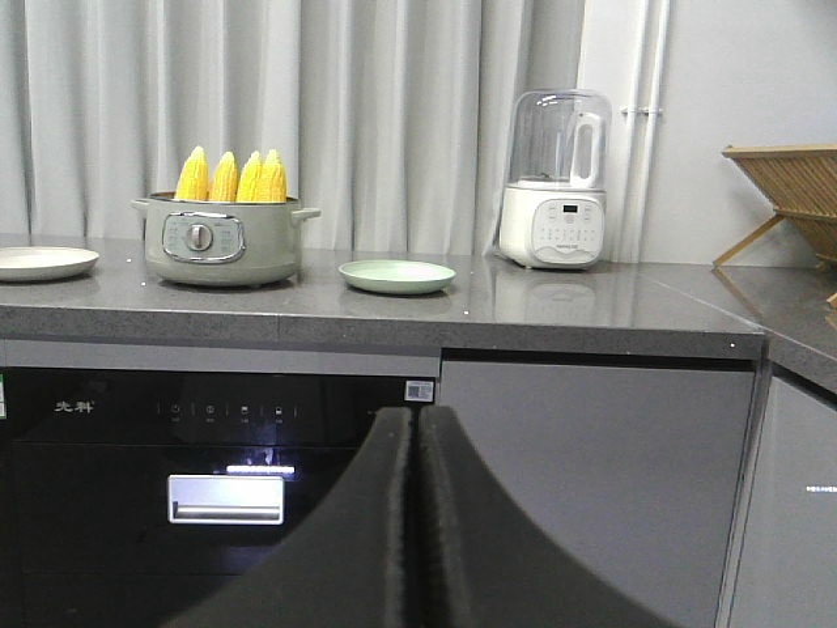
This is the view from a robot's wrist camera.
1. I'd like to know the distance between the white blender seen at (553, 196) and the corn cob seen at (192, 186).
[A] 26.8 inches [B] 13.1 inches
A
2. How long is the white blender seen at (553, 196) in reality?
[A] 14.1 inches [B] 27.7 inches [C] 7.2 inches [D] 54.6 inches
A
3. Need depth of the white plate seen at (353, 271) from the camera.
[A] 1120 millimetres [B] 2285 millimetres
A
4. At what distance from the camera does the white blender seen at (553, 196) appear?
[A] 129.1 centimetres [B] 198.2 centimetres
A
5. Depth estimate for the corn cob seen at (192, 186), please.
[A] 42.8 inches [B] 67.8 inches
A
